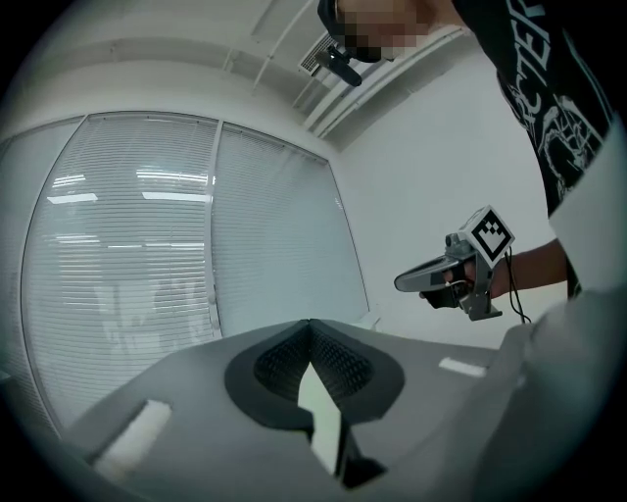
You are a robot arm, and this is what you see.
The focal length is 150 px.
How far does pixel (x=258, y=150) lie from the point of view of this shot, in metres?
0.916m

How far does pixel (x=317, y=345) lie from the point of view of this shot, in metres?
0.093m

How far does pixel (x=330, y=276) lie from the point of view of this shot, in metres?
1.029m

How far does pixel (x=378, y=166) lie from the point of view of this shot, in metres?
1.328m

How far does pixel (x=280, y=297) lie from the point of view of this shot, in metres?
0.756m

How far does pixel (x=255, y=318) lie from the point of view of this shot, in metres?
0.644m

